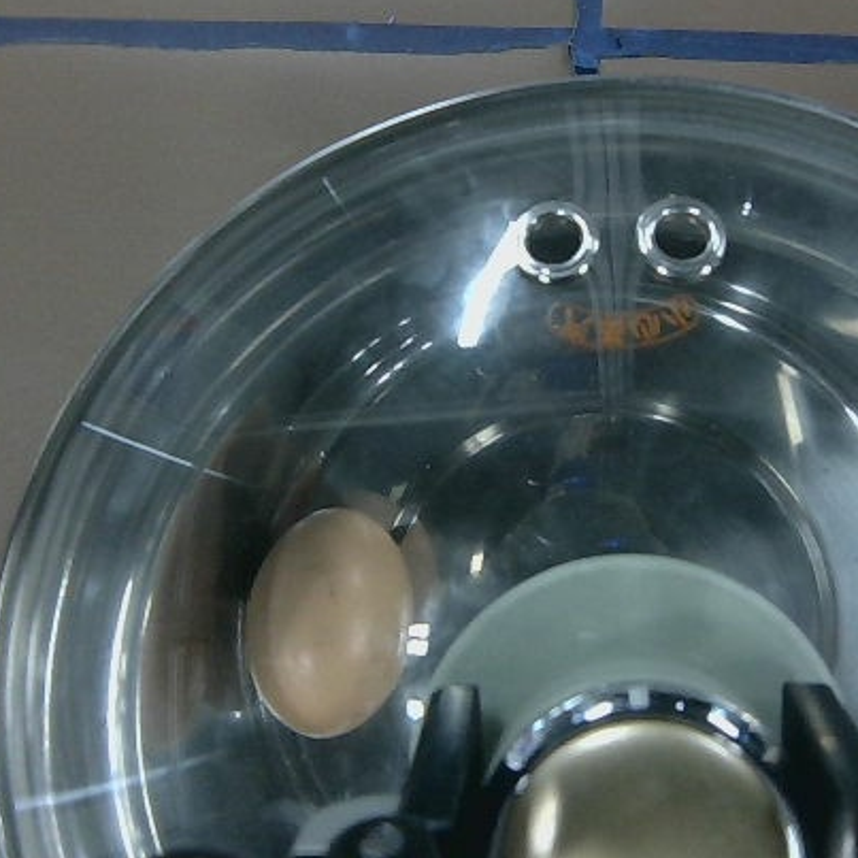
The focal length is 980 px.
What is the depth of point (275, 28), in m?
0.33
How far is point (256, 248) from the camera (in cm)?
19.4
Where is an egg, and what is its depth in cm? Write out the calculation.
Location: (324, 622)
Endpoints: (252, 589), (409, 639)
Apparent span = sqrt((409 - 252)**2 + (639 - 589)**2) = 165 px
True span ~ 4.0 cm
Depth = focal length * true span / apparent span = 980 * 4.0 / 165 = 23.8 cm
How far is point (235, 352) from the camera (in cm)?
20.0
